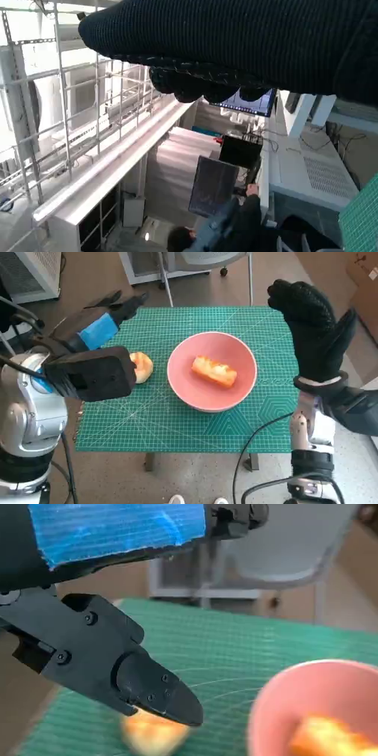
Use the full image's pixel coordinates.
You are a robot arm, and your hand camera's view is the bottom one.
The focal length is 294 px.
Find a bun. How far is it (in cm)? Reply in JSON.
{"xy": [153, 737], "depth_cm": 27.9}
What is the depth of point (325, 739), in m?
0.261
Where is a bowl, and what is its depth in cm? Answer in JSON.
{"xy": [306, 700], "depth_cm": 30.2}
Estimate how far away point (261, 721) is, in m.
0.254
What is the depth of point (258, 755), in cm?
22.3
